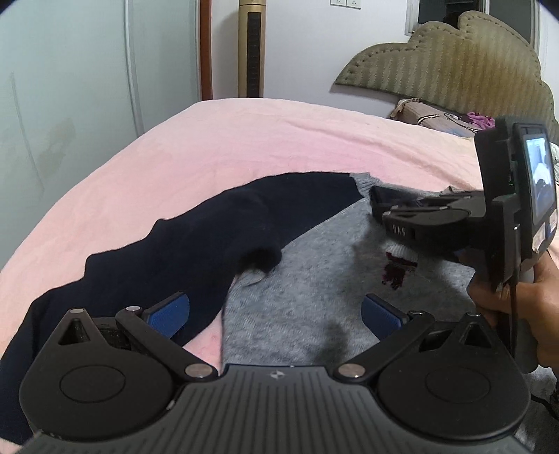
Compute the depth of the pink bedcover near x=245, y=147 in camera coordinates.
Around 0.390 m.
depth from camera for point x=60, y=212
Depth: 0.242 m.
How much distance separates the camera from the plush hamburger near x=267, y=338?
I'd need a view that shows the plush hamburger, and this one doesn't.
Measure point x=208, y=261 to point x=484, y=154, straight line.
Somewhere around 0.221 m.
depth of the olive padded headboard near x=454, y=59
1.020 m.
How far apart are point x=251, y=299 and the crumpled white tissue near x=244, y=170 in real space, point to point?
I can't spot any crumpled white tissue.
